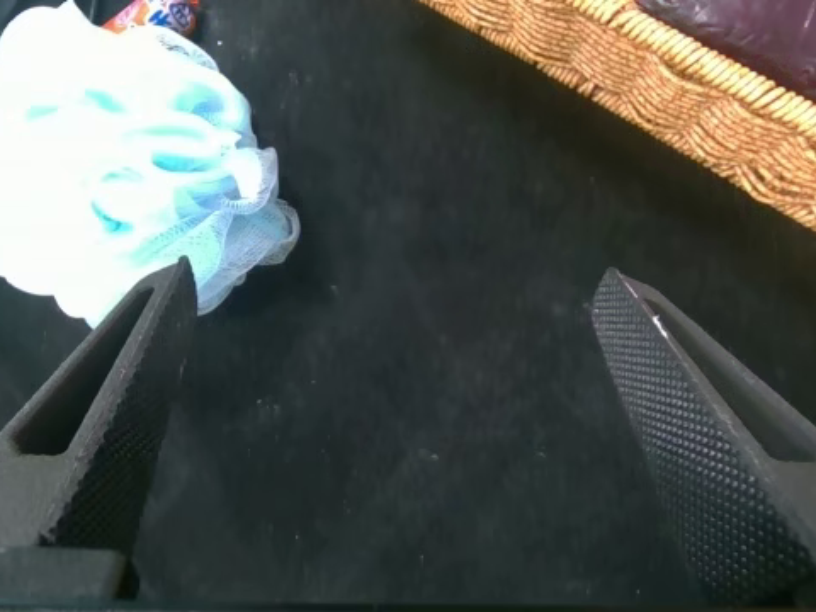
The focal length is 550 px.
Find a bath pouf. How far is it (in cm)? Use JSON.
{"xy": [101, 164], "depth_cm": 20.5}
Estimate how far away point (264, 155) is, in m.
0.239
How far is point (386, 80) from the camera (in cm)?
28.2
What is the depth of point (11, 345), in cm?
33.4
